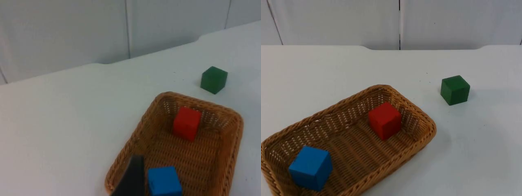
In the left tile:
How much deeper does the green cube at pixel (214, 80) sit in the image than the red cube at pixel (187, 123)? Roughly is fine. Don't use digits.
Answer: Fourteen centimetres
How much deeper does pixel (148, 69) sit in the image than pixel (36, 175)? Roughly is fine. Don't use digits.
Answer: Twenty-seven centimetres
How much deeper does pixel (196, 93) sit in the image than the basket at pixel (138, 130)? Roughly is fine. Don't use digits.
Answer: Eighteen centimetres
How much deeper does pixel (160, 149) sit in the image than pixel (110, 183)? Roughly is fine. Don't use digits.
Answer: Twelve centimetres
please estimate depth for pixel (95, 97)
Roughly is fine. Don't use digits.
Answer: Seventy centimetres
